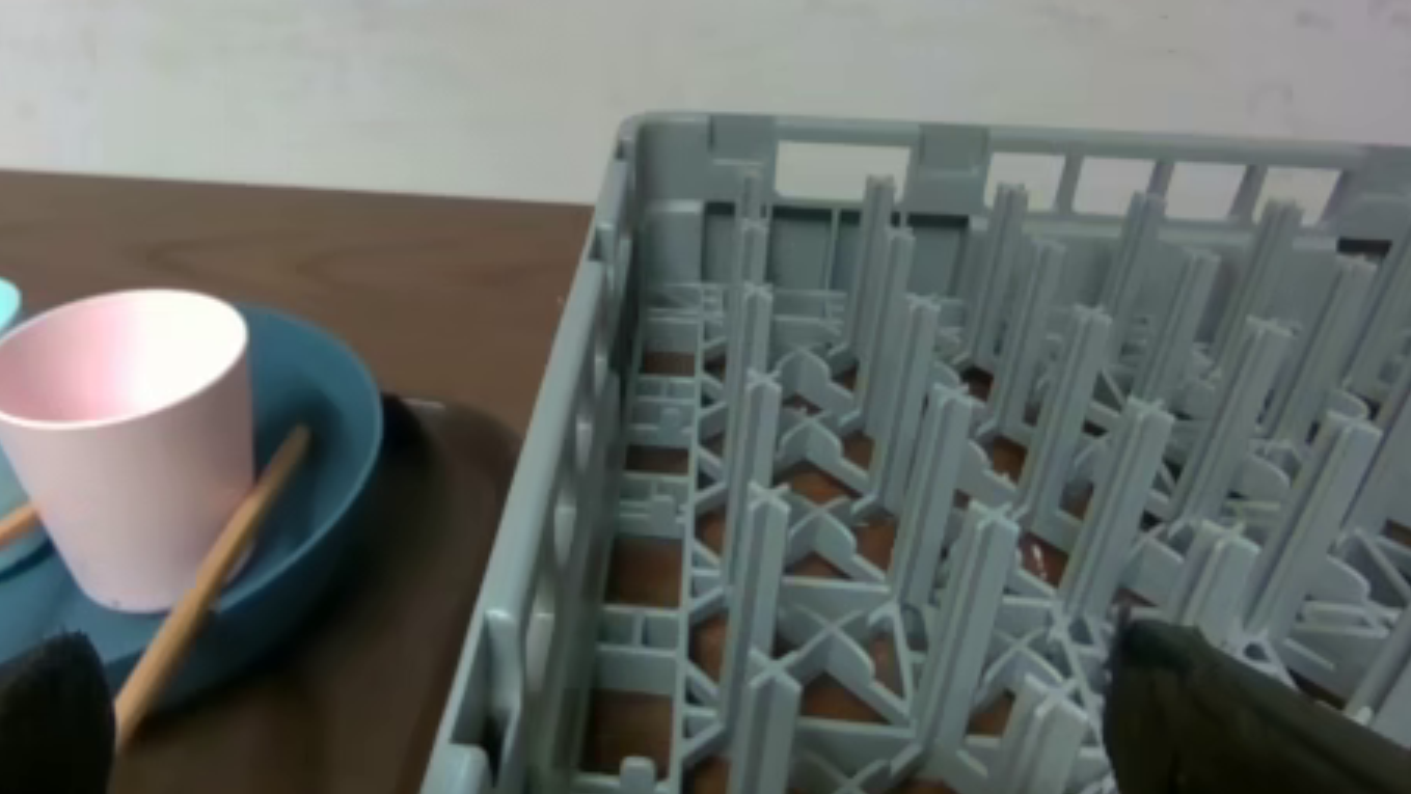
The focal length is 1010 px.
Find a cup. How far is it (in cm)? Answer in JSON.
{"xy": [113, 381], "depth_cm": 32.3}
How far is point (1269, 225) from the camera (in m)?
0.41
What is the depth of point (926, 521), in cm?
30.2
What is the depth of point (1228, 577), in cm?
25.1
